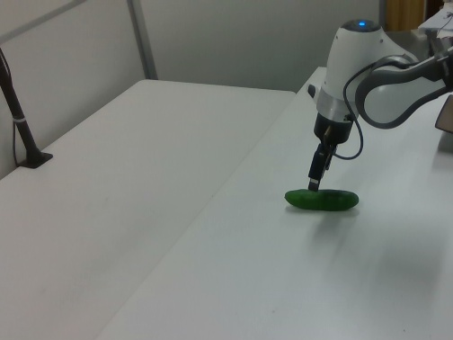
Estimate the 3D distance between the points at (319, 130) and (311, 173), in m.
0.086
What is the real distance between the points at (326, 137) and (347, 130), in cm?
4.3
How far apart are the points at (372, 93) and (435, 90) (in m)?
0.102
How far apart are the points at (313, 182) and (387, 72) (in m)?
0.304
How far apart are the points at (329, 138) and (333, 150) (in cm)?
4.2
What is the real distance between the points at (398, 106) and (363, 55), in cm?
13.0
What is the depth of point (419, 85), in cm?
89.6
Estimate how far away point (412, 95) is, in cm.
90.5
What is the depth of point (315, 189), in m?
1.163
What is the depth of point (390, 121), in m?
0.937
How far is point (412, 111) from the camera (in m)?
0.927
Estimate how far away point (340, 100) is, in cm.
103.2
